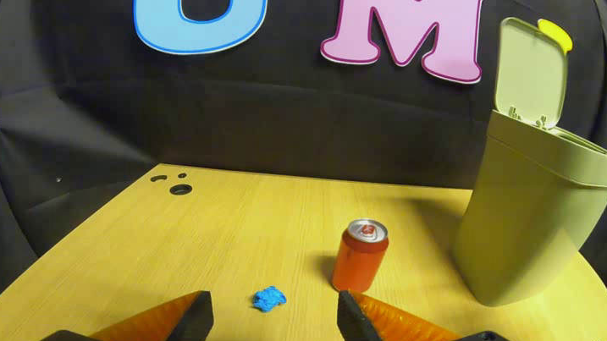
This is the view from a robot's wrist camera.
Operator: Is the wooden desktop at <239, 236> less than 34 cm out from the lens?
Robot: Nope.
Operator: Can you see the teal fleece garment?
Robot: Nope.
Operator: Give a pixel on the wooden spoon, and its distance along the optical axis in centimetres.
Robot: I don't see a wooden spoon.
